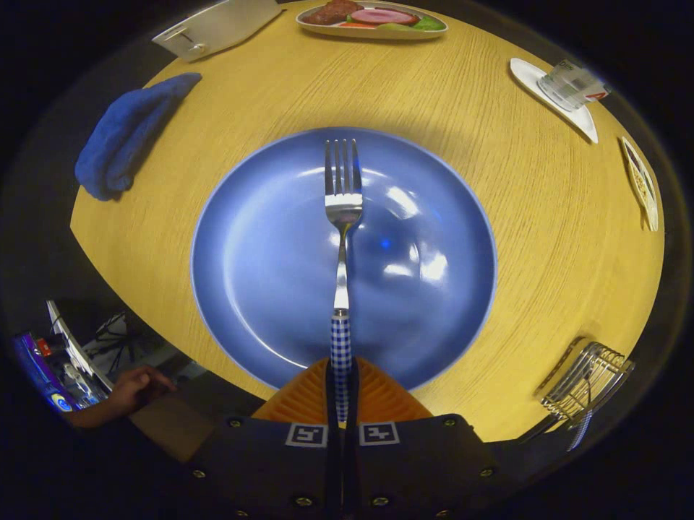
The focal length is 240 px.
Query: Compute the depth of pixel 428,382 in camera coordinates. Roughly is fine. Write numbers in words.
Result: thirteen centimetres
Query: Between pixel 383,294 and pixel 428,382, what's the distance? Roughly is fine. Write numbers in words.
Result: eight centimetres
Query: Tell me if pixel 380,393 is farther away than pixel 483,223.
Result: no
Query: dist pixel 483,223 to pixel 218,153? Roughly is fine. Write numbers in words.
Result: twenty-three centimetres
